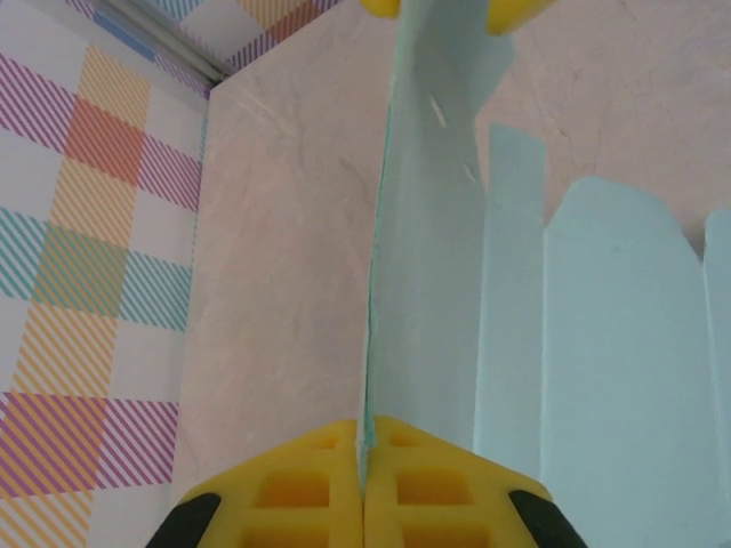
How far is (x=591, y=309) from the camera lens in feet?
0.853

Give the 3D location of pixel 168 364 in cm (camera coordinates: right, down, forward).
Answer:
(-22.9, 10.8, 53.7)

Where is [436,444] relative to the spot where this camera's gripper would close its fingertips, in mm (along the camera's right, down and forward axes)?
(13, -6, -15)

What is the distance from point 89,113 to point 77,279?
0.215 meters

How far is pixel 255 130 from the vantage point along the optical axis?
23.31 inches

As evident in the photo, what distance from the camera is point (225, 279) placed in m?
0.538

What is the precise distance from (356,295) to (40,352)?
313mm

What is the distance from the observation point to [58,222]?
479 mm

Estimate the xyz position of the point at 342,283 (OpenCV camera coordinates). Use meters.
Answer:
(-0.016, 0.008, 0.432)

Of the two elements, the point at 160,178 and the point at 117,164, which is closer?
the point at 117,164

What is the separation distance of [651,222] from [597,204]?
34 millimetres

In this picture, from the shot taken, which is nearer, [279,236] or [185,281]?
[279,236]

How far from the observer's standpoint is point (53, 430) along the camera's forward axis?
422 millimetres

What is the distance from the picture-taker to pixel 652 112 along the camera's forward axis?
0.313 metres

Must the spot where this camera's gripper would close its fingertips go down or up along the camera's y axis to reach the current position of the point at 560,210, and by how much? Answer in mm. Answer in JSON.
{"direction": "up", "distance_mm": 79}

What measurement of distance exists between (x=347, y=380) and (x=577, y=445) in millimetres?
202

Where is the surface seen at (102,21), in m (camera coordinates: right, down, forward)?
(-0.345, -0.342, 0.597)

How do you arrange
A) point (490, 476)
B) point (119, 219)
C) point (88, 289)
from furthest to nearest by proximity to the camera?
point (119, 219)
point (88, 289)
point (490, 476)

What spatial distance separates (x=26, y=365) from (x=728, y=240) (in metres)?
0.566

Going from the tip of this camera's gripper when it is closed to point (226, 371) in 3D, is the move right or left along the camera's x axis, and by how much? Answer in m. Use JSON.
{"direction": "left", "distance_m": 0.146}

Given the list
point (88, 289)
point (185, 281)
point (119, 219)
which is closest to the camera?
point (88, 289)

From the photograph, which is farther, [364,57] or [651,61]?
[364,57]

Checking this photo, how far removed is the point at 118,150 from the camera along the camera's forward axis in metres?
0.563

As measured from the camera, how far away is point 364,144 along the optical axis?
0.467 m

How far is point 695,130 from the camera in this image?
29.5 centimetres

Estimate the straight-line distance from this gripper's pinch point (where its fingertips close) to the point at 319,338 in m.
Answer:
0.340

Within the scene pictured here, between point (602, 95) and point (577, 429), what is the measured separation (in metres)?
0.249
